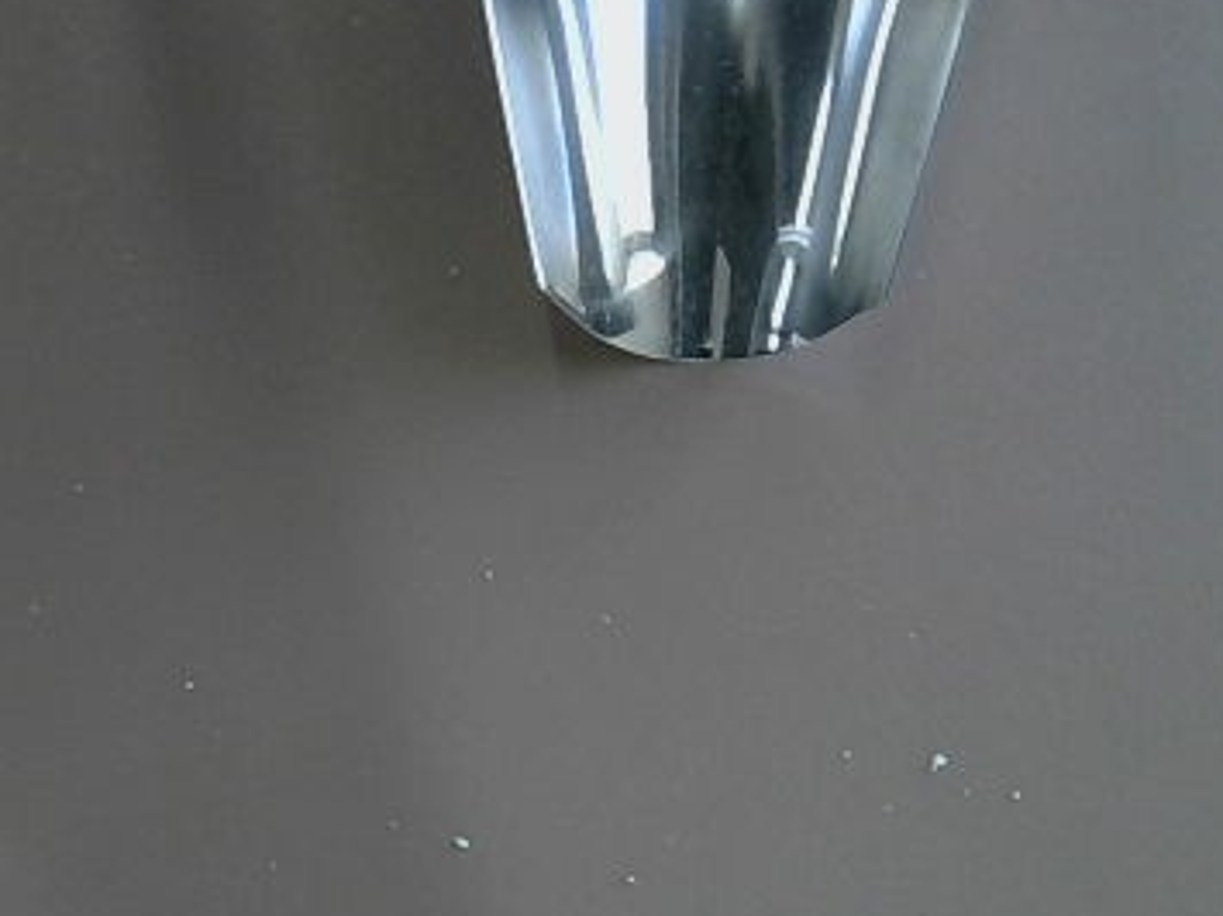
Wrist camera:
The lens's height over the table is 13.3 in.
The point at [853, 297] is 0.6 in above the table.
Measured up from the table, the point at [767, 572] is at 0.0 in.
